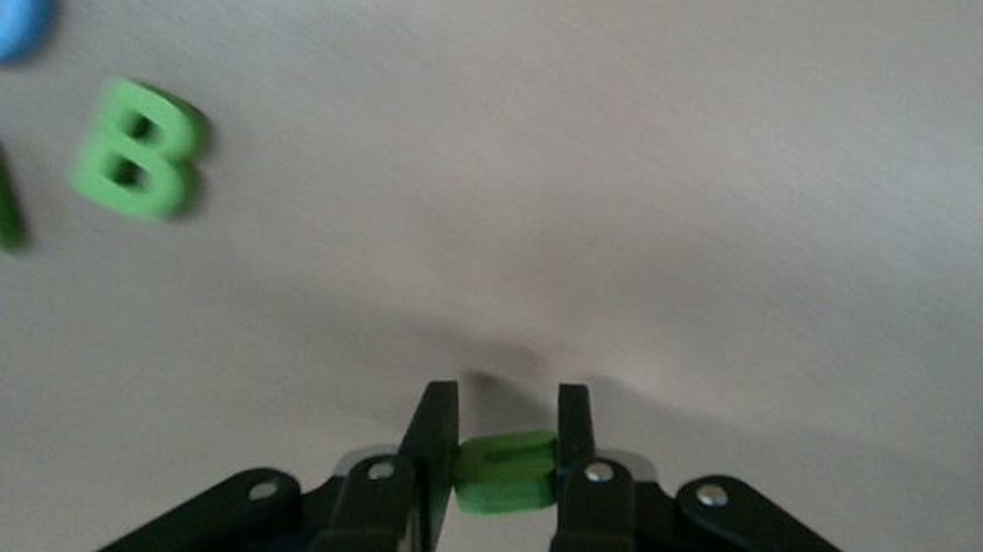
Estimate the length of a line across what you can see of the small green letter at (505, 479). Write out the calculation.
Real span ≈ 1.7 cm
Opposite edges: (505, 434), (505, 512)
Span in the image = 512 − 434 = 78 px
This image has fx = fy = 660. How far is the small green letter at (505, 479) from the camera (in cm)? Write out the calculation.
Depth = focal length × real span / span in the image = 660 × 1.7 / 78 = 14.4 cm
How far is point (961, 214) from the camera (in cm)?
16.7
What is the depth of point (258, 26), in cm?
16.4
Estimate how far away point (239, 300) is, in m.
0.171
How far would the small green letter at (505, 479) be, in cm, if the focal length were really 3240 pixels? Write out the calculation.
Depth = focal length × real span / span in the image = 3240 × 1.7 / 78 = 70.6 cm
